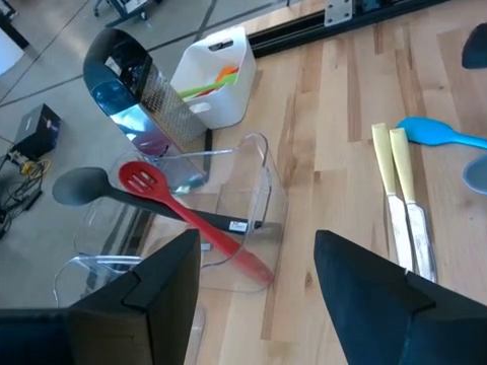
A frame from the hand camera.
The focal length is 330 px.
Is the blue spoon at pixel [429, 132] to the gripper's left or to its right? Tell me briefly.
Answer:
I'd say right.
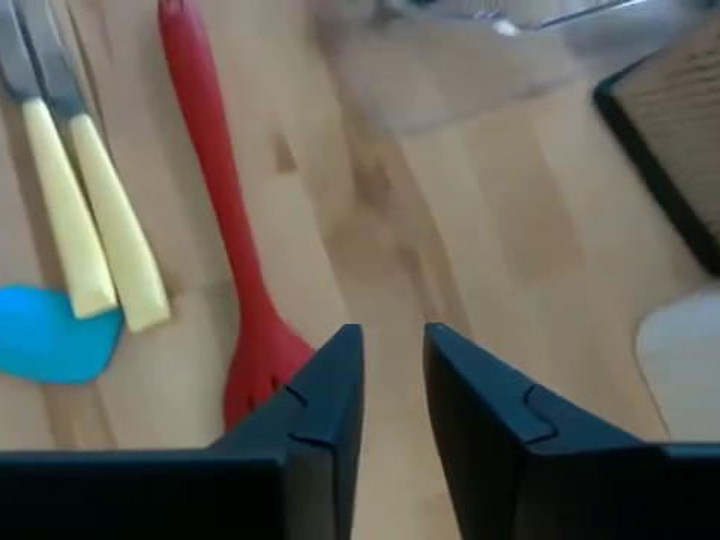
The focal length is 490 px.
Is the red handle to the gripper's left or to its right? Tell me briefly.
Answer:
I'd say left.
